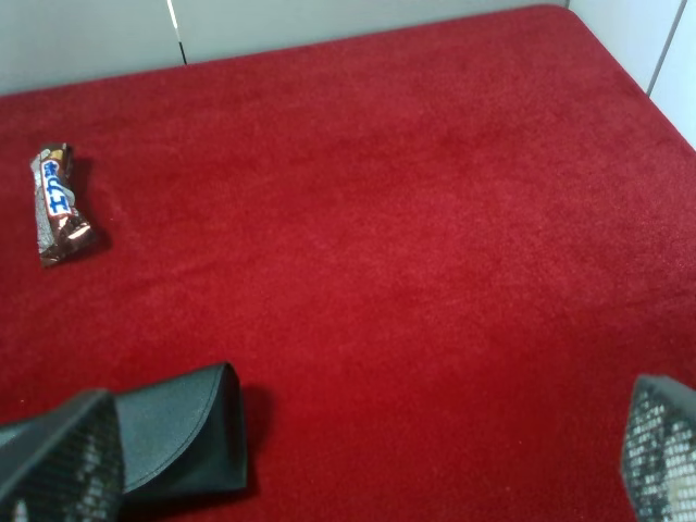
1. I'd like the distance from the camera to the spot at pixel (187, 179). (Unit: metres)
0.541
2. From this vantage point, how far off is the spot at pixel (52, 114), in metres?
0.597
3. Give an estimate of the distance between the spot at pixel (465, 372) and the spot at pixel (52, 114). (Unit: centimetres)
43.2
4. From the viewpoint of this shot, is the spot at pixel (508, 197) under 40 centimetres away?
No
